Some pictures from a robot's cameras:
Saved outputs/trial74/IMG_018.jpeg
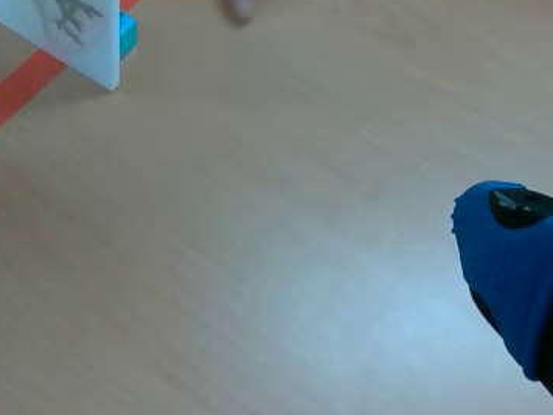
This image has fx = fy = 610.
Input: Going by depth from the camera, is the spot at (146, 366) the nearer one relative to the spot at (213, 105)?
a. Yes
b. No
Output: a.
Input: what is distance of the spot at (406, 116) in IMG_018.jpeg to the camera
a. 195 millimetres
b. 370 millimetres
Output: b.
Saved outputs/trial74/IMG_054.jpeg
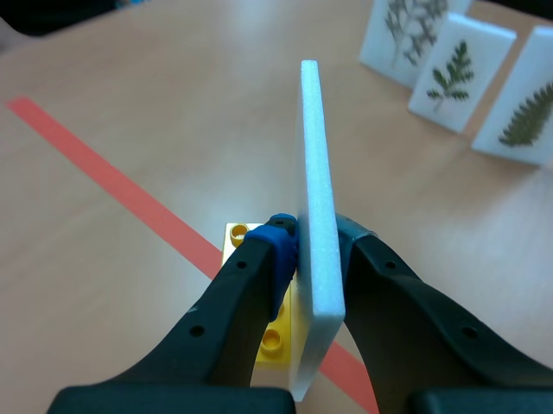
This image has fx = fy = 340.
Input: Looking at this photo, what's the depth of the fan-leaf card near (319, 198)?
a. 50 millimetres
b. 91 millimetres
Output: b.
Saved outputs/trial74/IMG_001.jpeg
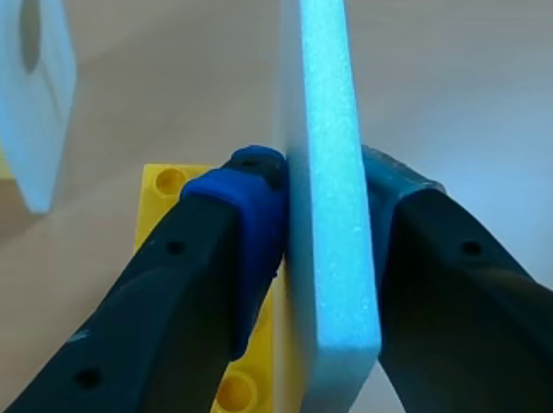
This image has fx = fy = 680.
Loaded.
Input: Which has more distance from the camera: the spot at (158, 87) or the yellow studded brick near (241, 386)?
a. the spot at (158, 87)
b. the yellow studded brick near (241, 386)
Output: a.
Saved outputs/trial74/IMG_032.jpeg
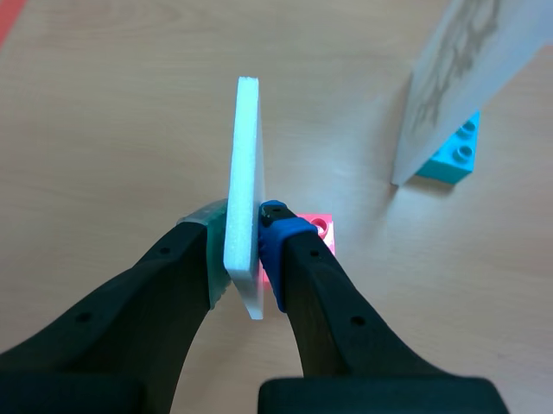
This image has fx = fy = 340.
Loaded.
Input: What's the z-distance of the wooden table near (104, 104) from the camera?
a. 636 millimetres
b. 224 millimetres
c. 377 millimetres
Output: b.
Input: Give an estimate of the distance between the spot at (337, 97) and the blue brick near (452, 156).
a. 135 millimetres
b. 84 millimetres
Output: b.
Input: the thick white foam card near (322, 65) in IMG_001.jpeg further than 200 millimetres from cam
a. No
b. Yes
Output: a.
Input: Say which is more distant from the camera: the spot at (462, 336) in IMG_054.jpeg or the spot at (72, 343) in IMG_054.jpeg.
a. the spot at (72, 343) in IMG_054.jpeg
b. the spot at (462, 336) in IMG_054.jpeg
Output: a.
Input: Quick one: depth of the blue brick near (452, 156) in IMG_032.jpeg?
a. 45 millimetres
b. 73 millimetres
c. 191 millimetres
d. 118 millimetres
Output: c.
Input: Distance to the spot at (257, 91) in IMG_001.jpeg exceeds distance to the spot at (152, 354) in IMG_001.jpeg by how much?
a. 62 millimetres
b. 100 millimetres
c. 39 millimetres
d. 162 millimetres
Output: d.
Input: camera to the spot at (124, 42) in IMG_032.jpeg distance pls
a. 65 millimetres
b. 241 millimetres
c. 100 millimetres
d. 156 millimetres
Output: b.
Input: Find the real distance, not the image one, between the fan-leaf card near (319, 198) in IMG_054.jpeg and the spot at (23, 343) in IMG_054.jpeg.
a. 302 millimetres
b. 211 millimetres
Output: b.
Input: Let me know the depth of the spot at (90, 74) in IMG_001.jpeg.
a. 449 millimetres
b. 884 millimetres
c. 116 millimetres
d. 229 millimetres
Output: d.
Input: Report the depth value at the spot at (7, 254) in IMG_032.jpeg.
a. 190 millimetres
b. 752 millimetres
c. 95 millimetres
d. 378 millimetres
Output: a.
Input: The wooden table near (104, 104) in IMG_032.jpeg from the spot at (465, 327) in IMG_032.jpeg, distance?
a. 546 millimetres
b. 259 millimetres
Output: b.
